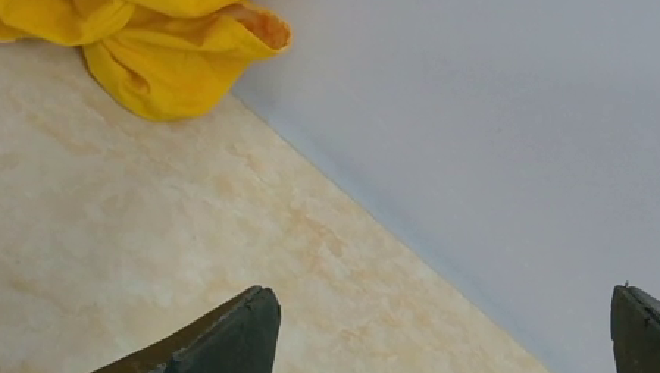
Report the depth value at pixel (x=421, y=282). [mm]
about 770 mm
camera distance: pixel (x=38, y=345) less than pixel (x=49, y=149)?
yes
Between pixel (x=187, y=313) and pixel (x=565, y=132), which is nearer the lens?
pixel (x=187, y=313)
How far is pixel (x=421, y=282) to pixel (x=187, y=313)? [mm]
about 324 mm
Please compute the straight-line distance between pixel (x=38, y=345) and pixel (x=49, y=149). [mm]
about 157 mm
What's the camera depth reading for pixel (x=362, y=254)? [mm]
about 720 mm
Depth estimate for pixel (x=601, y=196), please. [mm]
about 685 mm
